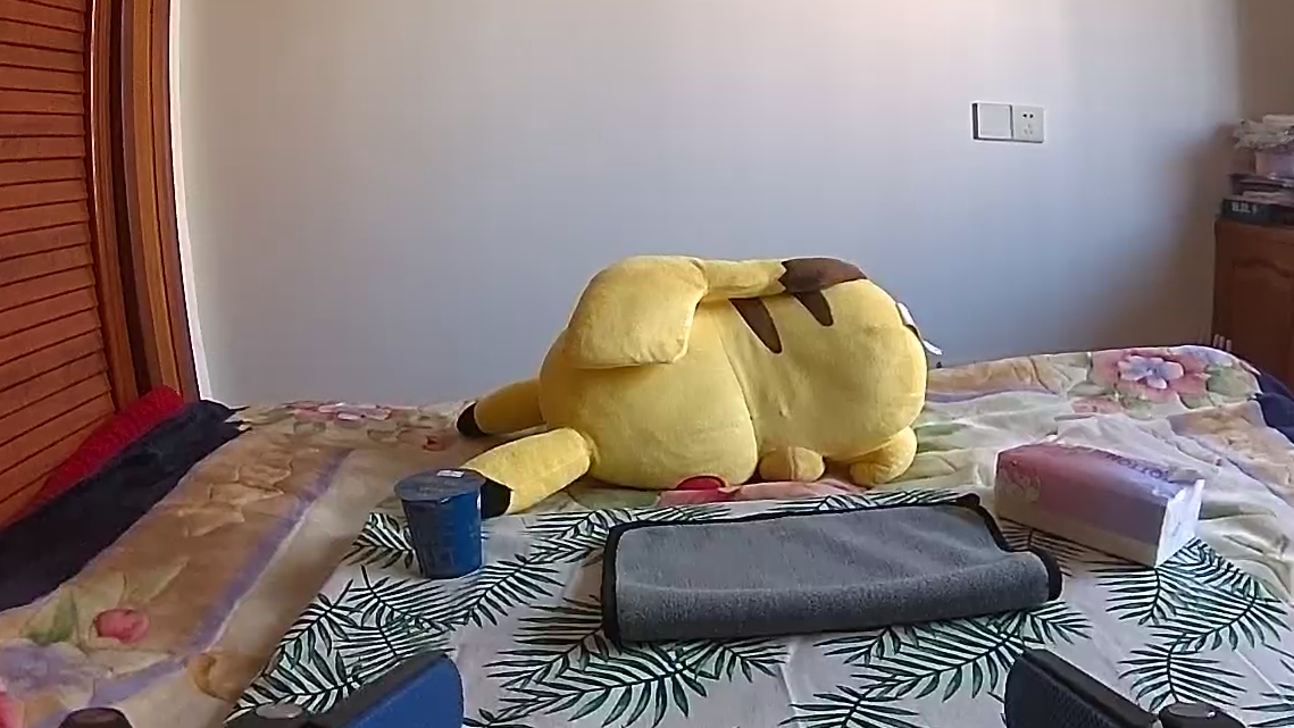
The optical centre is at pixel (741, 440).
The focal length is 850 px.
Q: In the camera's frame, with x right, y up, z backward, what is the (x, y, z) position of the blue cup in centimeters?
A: (-20.4, -2.4, -54.9)
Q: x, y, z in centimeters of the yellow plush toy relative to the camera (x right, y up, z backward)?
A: (-0.5, 8.5, -77.8)
